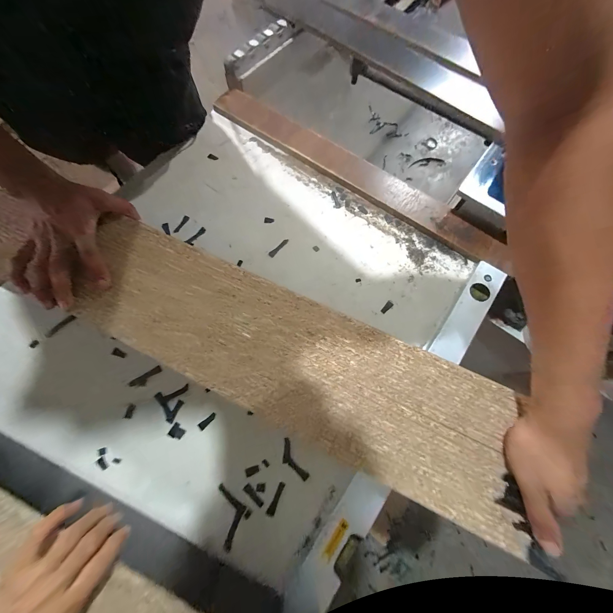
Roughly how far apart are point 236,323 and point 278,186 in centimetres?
32.7

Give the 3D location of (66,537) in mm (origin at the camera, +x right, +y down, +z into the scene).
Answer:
(-244, 234, 266)

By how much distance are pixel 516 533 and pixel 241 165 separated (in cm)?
69.2

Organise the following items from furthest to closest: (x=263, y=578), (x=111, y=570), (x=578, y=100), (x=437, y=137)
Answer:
(x=437, y=137) > (x=263, y=578) > (x=111, y=570) > (x=578, y=100)

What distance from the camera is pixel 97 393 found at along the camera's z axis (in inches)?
16.28

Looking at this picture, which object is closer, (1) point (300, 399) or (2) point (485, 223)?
(1) point (300, 399)

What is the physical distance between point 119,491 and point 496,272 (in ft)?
2.216

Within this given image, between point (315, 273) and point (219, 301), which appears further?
point (315, 273)

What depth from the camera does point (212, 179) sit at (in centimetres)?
54.2

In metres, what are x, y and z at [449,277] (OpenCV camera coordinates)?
(0.257, -0.052, 0.471)

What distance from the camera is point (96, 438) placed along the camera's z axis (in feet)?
1.277

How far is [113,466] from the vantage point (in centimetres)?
38.0

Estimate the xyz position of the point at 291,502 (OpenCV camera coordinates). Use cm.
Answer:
(-2.1, 27.6, 36.8)

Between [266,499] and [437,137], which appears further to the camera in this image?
[437,137]

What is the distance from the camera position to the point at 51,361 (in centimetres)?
42.5

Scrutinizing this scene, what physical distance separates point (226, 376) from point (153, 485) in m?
0.209

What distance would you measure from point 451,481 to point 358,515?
0.136 metres

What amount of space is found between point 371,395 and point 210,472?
26.2 centimetres

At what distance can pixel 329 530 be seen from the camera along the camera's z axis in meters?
0.341

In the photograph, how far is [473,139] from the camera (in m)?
1.565

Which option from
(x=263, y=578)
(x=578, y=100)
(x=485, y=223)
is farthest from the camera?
(x=485, y=223)

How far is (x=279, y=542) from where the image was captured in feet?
1.151

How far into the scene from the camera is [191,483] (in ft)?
1.222
